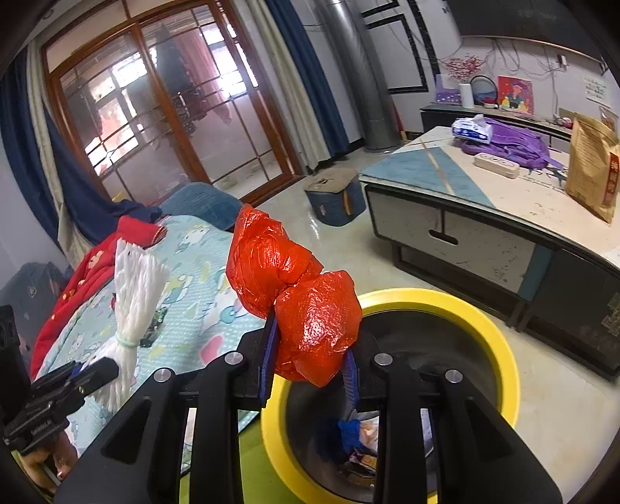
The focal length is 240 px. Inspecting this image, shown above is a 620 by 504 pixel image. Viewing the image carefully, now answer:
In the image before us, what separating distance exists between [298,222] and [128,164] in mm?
1445

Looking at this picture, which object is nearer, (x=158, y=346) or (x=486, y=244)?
(x=158, y=346)

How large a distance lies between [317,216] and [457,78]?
1.578 metres

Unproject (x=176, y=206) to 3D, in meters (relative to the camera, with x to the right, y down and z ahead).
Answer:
(-0.747, -0.272, 1.185)

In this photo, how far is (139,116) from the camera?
4.149 ft

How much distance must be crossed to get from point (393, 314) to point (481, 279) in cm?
52.8

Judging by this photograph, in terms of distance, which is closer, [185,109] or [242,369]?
[242,369]

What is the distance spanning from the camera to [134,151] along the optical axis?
1360mm

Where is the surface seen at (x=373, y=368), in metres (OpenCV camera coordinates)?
(0.023, 0.039, 0.074)

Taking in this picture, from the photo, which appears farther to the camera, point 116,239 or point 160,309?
point 116,239

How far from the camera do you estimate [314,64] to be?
5.102 ft

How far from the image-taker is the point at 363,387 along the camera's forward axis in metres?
0.066

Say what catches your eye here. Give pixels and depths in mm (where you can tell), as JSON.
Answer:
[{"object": "blue stool", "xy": [335, 198], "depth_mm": 1240}, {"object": "yellow-rimmed bin", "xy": [500, 341], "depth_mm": 174}, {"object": "crumpled red plastic bag", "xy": [295, 295], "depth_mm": 102}, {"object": "low table", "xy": [484, 217], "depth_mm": 468}, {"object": "brown paper bag", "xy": [593, 163]}]

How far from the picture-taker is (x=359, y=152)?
2.212 m

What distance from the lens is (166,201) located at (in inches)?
55.44

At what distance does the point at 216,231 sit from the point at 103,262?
1.440 ft

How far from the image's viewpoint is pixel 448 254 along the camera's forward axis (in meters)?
0.663

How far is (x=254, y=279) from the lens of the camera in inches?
4.85
